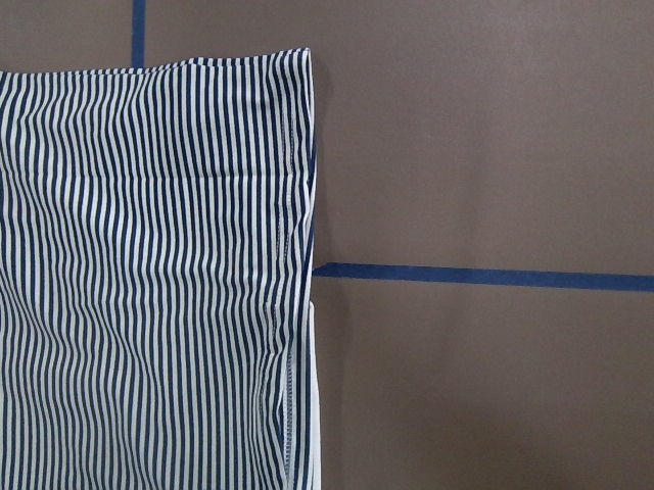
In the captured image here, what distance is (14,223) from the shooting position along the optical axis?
337 millimetres

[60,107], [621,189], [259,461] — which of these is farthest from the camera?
[60,107]

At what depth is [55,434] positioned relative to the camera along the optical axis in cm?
34.0

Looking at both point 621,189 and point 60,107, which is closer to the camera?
point 621,189

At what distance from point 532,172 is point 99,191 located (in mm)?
292

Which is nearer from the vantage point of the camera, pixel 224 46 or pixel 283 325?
pixel 283 325

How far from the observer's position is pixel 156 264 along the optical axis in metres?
0.324

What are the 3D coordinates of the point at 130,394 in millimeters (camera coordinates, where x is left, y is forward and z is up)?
(139, 331, -106)

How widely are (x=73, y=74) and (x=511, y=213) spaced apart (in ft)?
1.045

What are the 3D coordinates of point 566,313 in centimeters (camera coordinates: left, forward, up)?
(-14.9, 29.5, -4.4)

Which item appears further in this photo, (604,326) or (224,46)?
(224,46)

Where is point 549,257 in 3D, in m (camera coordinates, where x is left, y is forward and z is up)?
(-0.138, 0.296, -0.009)

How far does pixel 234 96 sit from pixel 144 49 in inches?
3.04

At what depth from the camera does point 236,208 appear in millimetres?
316

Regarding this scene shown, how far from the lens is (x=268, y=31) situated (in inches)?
12.60

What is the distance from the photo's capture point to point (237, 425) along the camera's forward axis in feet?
1.047

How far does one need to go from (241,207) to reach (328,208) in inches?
2.28

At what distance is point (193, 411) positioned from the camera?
325mm

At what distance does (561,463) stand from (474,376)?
0.076 metres

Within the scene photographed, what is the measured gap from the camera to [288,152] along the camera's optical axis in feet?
1.040

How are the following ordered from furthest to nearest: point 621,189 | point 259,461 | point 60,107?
point 60,107 → point 259,461 → point 621,189

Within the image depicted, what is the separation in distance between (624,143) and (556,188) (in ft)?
0.159

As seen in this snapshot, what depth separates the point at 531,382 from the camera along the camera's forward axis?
298 mm
